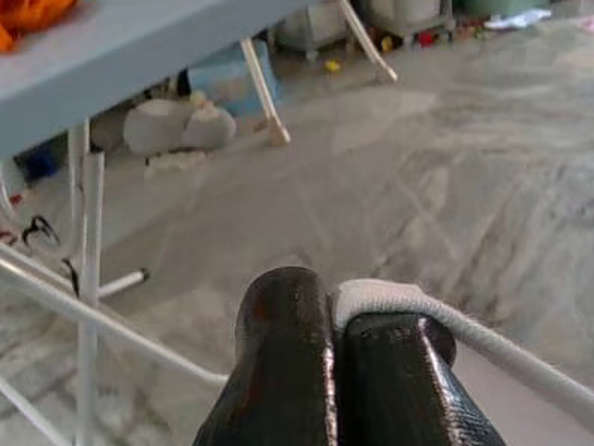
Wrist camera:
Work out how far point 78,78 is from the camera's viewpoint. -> Roughly 483 millimeters
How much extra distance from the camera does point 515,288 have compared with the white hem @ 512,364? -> Roughly 1147 millimeters
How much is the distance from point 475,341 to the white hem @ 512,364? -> Roughly 8 millimeters
